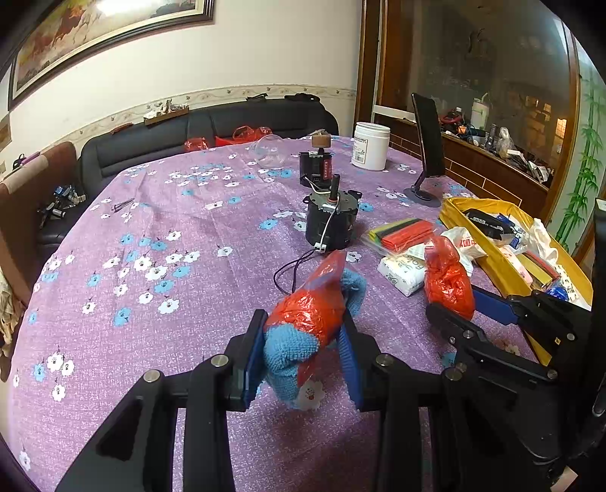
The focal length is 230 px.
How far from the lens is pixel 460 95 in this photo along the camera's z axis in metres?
0.861

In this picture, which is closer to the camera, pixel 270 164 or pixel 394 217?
pixel 394 217

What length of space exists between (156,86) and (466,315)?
1.870 meters

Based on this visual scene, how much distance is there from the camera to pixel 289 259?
252 mm

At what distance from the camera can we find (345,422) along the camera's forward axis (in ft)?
0.407

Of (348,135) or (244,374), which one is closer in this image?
(244,374)

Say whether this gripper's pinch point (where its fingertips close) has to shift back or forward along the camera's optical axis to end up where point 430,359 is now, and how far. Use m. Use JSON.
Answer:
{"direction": "forward", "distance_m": 0.029}

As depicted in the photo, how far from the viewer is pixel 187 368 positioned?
148 millimetres

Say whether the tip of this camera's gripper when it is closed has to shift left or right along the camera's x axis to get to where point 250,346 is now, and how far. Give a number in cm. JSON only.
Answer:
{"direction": "left", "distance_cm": 2.0}

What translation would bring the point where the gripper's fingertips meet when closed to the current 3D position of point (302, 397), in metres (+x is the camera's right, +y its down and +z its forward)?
(0.000, 0.064, 0.009)

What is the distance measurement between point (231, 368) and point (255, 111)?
1.601m

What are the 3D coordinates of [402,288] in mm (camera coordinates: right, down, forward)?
(101, 34, 217)

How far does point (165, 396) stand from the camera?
0.059 m

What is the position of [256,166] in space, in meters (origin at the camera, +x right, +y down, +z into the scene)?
(-0.100, -0.196, 0.484)

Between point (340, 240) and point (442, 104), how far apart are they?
1427 millimetres

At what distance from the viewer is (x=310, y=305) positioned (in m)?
0.100

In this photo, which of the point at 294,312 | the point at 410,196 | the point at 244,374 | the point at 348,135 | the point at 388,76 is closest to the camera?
the point at 244,374

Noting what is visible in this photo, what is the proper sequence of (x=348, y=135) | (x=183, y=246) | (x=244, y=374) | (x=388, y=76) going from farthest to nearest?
(x=348, y=135), (x=388, y=76), (x=183, y=246), (x=244, y=374)

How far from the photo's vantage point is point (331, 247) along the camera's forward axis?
26.5 cm

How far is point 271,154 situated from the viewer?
543 mm

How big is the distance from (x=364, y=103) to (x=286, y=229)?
1.674m

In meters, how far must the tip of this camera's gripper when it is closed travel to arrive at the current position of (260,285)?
0.099

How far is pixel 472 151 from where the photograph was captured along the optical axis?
78.6 cm

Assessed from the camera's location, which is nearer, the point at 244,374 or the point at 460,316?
the point at 244,374

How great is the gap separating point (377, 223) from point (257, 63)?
66.17 inches

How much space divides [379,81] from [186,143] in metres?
1.307

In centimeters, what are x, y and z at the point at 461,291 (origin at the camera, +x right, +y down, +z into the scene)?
(11.0, 2.6, 13.1)
